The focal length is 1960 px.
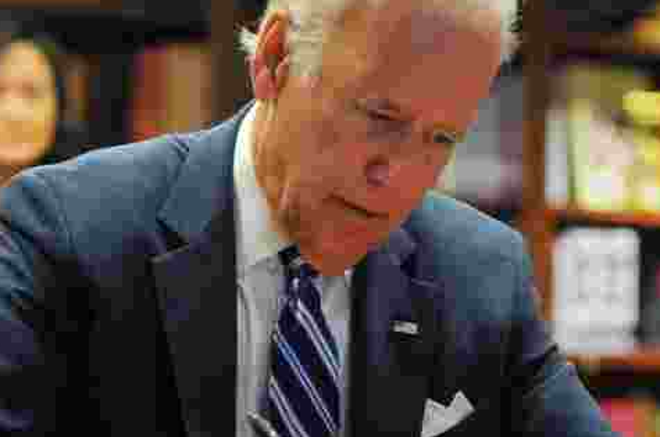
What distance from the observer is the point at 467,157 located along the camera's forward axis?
19.2 ft

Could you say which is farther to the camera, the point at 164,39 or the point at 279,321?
the point at 164,39

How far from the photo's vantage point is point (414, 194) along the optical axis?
5.66 feet

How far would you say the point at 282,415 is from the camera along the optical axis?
1747 millimetres

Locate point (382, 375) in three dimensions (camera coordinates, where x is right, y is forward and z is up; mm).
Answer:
(48, 1791, -144)

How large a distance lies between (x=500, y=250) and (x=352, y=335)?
217 millimetres

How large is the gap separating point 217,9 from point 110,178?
387cm

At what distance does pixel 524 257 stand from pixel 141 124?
3762mm

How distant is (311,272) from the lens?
1815 millimetres

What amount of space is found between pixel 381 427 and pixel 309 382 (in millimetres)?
79

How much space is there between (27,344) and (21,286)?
6 centimetres

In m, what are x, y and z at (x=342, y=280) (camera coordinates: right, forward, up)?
(0.01, 1.85, -0.06)

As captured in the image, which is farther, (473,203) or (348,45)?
(473,203)

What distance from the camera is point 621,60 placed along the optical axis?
20.4 ft

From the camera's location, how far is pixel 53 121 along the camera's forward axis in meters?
3.77

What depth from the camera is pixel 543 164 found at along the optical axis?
5.88 metres

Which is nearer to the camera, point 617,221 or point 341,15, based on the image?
point 341,15

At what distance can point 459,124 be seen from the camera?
1715 millimetres

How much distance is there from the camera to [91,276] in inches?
67.4

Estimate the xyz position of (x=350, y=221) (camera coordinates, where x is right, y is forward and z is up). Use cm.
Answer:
(2, 175, 0)

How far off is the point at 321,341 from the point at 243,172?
184 millimetres
